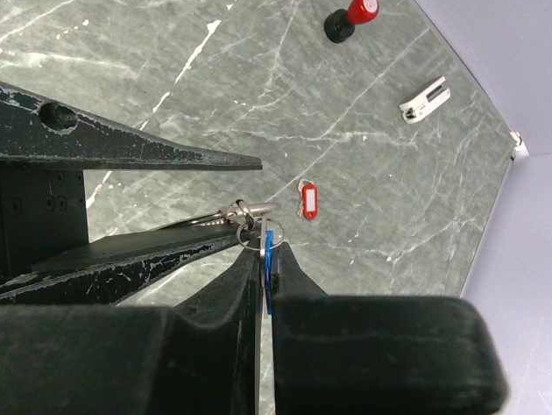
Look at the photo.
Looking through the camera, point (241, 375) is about 2.4 in away.
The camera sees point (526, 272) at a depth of 24.2 in.
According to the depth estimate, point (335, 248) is 19.6 in from the camera.
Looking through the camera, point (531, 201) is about 26.8 in away.
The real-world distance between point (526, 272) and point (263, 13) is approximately 24.6 in.
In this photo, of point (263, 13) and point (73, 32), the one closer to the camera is point (73, 32).
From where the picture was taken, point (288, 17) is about 18.1 in away.
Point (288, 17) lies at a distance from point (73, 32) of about 10.3 in.
